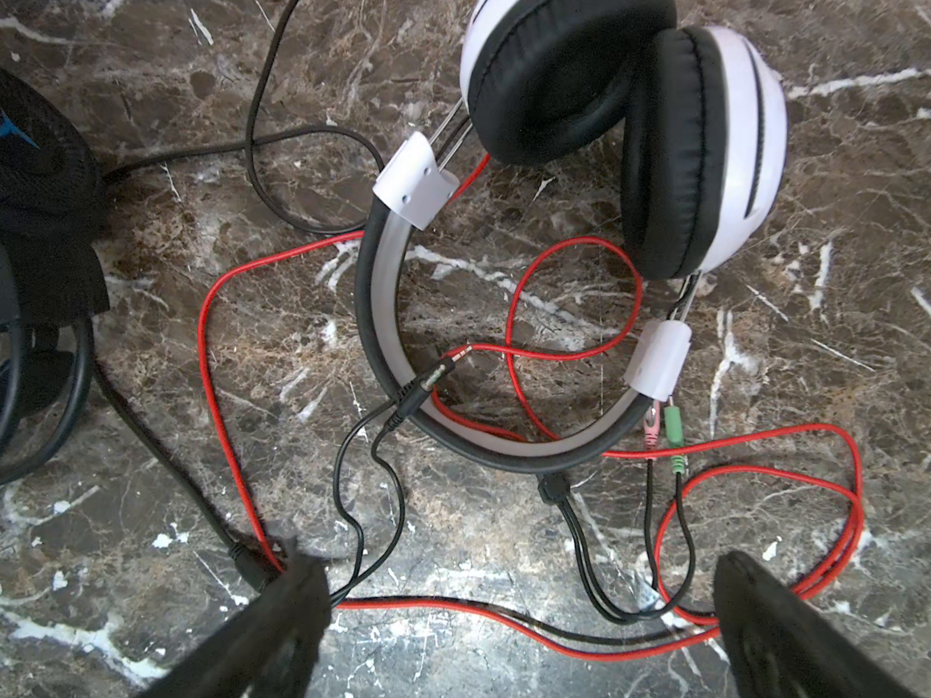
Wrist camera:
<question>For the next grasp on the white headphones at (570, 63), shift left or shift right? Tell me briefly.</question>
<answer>It's right for the white headphones at (570, 63).</answer>
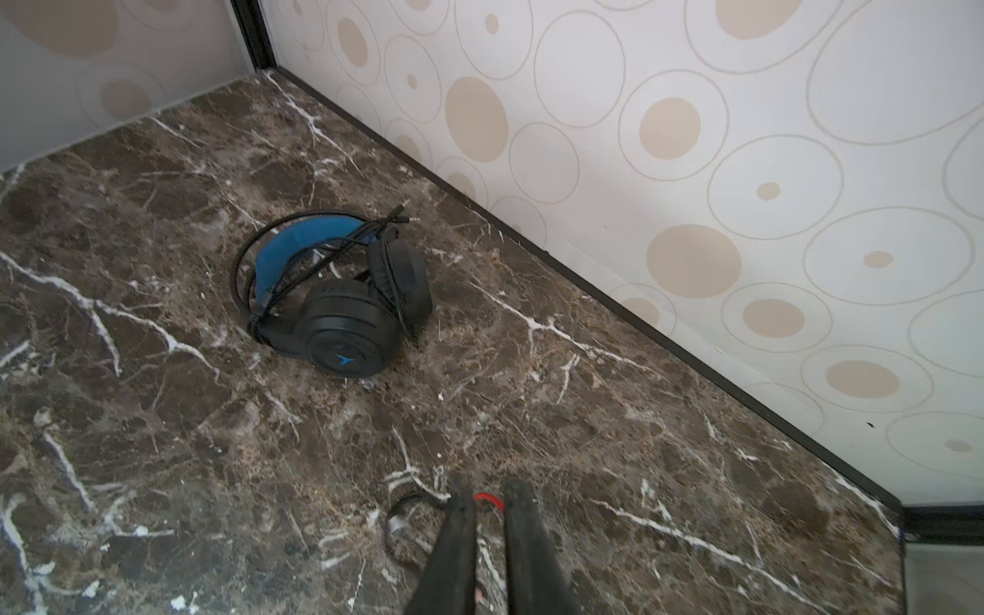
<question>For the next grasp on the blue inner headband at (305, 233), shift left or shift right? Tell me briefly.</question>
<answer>It's left for the blue inner headband at (305, 233).</answer>
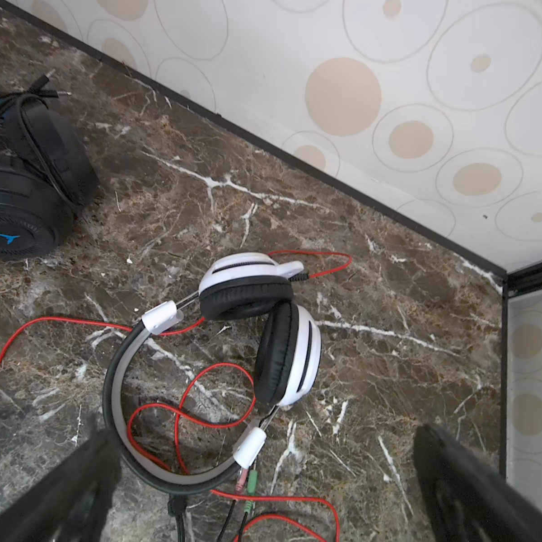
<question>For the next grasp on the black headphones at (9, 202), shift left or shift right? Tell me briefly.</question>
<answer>It's left for the black headphones at (9, 202).</answer>
